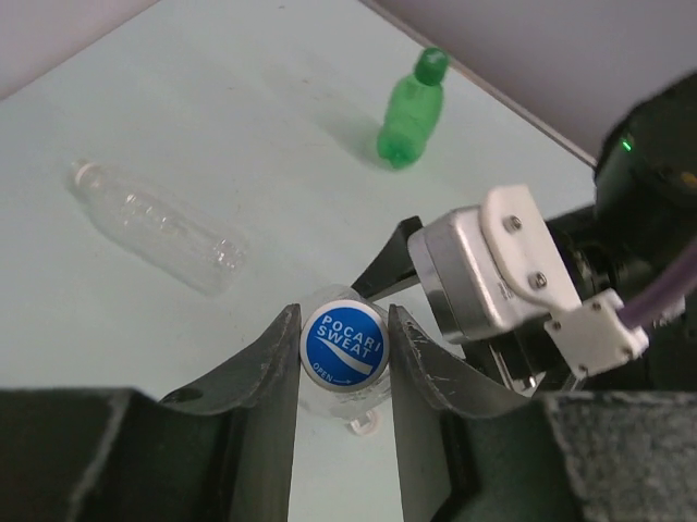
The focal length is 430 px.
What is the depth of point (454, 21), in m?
0.641
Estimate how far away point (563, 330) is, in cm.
12.8
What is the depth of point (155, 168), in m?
0.504
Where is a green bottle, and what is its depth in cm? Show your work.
Position in the image: (413, 109)
Edge pixels: (388, 100), (440, 116)
Apparent size = √((440 - 388)² + (116 - 100)²) = 54 px
True size ≈ 6.0 cm
Distance = focal length × true size / apparent size = 430 × 6.0 / 54 = 47.8 cm
